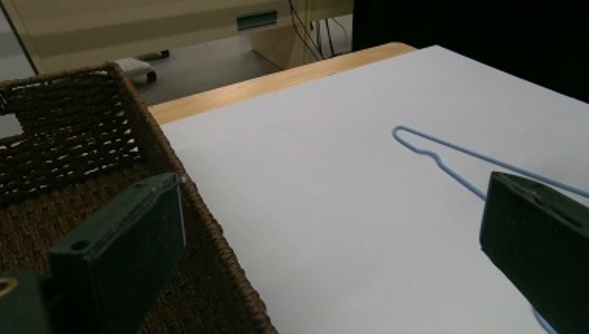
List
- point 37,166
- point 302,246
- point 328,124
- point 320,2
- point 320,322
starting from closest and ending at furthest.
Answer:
point 320,322 → point 302,246 → point 37,166 → point 328,124 → point 320,2

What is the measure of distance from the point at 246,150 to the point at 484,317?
0.957ft

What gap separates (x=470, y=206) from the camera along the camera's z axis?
34.6 centimetres

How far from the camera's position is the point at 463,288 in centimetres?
27.5

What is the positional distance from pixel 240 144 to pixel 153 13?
45.29 inches

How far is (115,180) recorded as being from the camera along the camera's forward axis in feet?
1.196

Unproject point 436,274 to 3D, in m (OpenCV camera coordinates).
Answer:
(0.122, 0.092, 0.284)

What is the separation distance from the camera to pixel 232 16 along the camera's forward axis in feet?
4.890

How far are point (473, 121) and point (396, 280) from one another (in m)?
0.304

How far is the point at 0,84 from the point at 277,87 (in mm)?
368

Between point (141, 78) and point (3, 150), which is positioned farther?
point (141, 78)

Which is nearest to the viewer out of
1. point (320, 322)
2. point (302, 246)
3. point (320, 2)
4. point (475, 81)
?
point (320, 322)

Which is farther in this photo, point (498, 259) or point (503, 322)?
point (503, 322)

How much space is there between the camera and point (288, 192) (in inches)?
14.11

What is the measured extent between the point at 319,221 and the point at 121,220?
0.883 feet

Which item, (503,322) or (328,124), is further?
(328,124)

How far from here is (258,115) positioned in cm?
47.6

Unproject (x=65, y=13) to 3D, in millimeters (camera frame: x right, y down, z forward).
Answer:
(-779, -524, 1139)

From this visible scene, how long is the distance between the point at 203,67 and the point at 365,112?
1.675m

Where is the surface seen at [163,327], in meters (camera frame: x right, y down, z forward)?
(-0.096, 0.117, 0.245)

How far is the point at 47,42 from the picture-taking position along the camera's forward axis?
3.795 feet

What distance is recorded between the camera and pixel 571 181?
377 mm

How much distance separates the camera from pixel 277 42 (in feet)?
6.245
